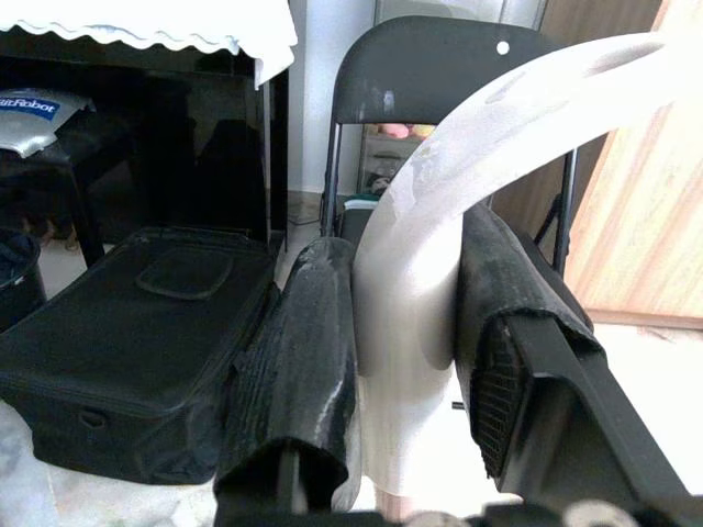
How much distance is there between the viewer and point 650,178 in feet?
3.060

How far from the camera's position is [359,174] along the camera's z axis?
1212 millimetres

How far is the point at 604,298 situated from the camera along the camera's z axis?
108.9 centimetres

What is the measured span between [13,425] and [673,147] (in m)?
1.418

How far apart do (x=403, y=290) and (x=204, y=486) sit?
839 millimetres

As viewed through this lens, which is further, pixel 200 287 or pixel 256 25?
pixel 200 287

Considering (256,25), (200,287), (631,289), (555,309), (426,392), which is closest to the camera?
(555,309)

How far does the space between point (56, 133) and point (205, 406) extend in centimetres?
59.1

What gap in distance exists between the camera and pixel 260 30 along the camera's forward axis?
723mm

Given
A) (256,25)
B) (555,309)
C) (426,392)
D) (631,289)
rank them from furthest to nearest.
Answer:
(631,289) > (256,25) > (426,392) > (555,309)

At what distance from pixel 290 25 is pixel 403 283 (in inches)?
37.15

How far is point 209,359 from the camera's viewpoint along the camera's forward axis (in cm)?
72.9

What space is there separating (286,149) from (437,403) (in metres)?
1.157

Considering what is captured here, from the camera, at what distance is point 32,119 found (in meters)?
0.811

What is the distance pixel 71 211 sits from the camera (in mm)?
886

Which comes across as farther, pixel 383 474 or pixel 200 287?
pixel 200 287

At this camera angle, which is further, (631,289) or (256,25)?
(631,289)

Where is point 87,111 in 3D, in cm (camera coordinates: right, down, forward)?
(-54.9, -31.2, 90.5)

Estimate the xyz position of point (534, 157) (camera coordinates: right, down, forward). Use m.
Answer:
(0.025, -0.014, 0.060)

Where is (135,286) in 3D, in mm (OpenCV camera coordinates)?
(-427, 49, 865)

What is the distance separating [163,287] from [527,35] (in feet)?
2.650

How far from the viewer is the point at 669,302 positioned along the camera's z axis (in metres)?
1.090

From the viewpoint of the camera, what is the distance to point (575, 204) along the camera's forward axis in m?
0.996
